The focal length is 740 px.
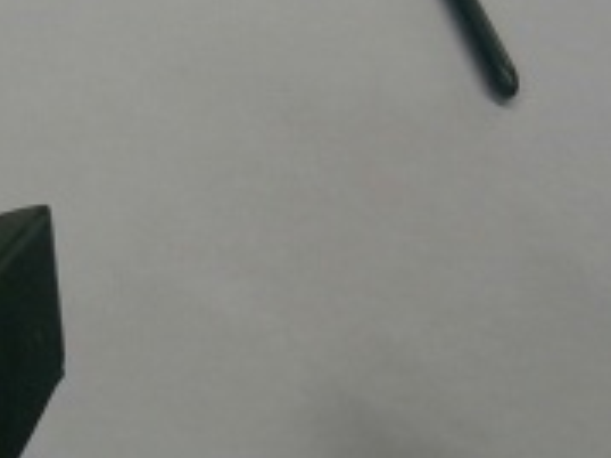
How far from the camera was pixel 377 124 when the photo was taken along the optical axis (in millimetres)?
191

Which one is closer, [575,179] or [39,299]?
[39,299]

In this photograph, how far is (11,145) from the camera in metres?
0.188

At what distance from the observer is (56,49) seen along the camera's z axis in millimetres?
207

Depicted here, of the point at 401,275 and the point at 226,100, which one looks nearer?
the point at 401,275

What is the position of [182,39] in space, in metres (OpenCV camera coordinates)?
(-0.035, -0.054, 0.209)

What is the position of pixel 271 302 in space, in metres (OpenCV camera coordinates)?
(-0.008, 0.016, 0.164)

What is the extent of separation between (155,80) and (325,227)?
0.216 ft

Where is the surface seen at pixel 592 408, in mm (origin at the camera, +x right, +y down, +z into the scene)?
(58, 36, 152)

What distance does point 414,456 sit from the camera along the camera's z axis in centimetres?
14.6

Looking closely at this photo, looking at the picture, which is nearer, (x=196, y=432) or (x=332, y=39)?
(x=196, y=432)

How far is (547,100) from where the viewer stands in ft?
0.640

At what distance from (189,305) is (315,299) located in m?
0.028

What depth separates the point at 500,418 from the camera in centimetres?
15.1

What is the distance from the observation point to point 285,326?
16.1cm

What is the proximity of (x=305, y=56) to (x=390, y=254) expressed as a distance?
0.217 ft

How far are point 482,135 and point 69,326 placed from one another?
0.110 meters

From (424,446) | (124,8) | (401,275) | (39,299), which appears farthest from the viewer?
(124,8)

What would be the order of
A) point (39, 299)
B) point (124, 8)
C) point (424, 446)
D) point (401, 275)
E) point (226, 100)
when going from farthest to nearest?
point (124, 8) > point (226, 100) > point (401, 275) > point (424, 446) > point (39, 299)

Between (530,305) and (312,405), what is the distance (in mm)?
53

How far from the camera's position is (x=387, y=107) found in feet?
0.638

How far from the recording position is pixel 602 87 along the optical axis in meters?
0.198

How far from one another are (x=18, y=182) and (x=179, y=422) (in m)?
0.075
